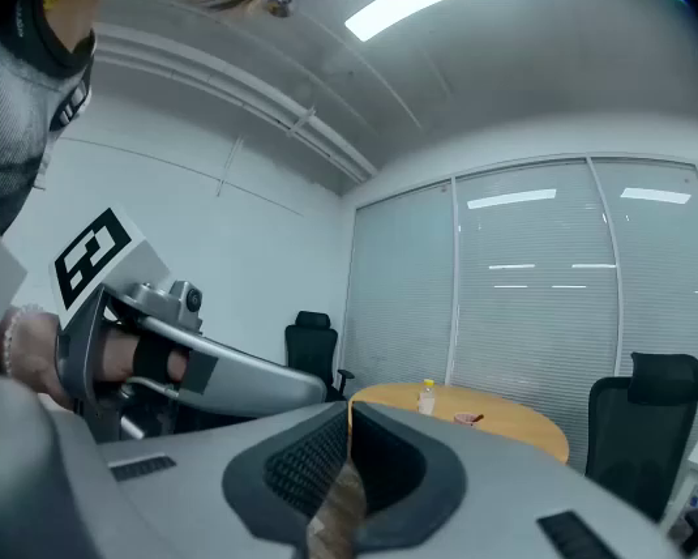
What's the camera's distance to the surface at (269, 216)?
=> Approximately 1.82 metres
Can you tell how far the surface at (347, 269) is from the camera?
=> Approximately 2.18 metres
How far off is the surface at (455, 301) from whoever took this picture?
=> Approximately 1.34 metres
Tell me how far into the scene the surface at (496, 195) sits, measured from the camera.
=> Approximately 1.27 metres
